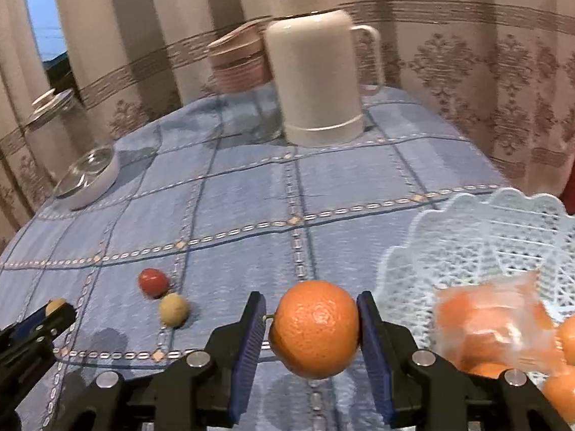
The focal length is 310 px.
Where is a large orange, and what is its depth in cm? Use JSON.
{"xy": [315, 324], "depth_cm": 9.6}
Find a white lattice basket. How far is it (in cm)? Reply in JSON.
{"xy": [469, 241], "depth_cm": 21.5}
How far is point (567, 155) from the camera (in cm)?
68.0
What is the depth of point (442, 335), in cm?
16.1
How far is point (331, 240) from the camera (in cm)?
27.9
